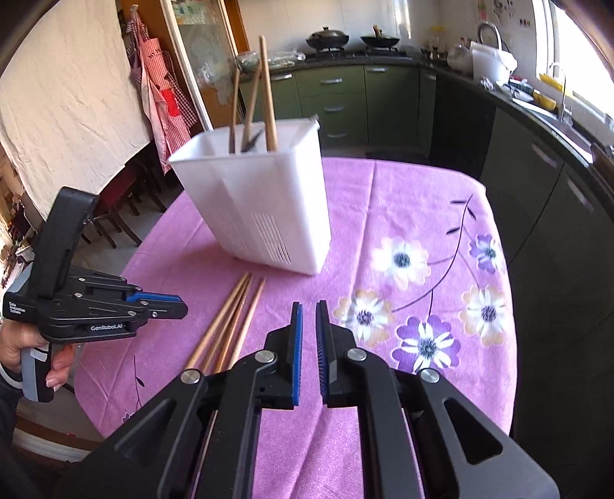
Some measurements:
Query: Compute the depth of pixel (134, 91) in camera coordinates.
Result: The depth is 769 millimeters.
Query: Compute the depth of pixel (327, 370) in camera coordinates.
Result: The depth is 76 millimeters.
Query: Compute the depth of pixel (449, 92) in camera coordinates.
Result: The depth is 865 millimeters.
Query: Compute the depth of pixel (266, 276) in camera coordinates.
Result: The depth is 284 millimeters.
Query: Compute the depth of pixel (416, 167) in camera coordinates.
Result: The depth is 378 millimeters.
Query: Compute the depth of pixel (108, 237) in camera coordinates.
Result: The depth is 1615 millimeters.
